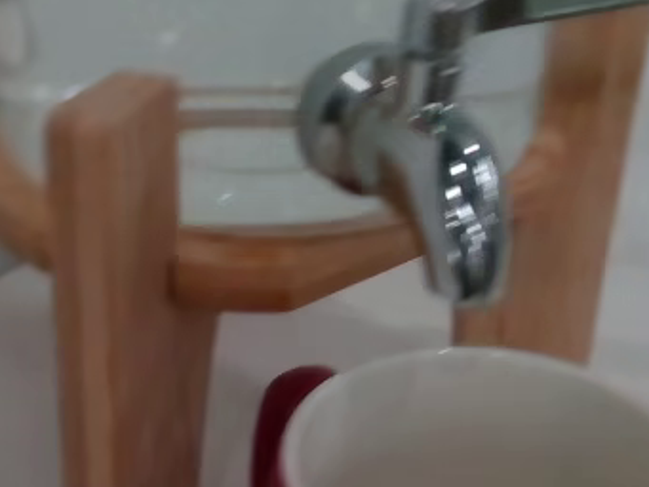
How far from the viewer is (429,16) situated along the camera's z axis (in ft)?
0.748

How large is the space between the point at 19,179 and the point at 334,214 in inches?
3.17

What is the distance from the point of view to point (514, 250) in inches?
14.12

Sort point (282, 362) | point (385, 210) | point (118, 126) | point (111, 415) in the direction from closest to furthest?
point (118, 126)
point (111, 415)
point (385, 210)
point (282, 362)

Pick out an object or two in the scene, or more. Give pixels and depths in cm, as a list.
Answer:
- jar [276,59]: 24.8 cm

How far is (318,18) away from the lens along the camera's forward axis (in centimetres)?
24.4

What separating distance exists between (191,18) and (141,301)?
0.062 m

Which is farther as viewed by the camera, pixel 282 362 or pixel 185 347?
pixel 282 362

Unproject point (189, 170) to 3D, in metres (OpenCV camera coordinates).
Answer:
(-0.030, -0.016, 0.257)

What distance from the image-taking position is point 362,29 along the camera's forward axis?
24.5 cm

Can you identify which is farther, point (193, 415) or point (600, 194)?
point (600, 194)

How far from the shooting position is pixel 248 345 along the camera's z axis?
411 mm

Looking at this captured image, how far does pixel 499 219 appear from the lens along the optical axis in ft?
0.735

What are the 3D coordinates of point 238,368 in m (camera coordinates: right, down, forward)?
(-0.029, 0.043, 0.398)

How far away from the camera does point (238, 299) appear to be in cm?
25.4

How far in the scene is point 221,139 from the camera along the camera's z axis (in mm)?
256
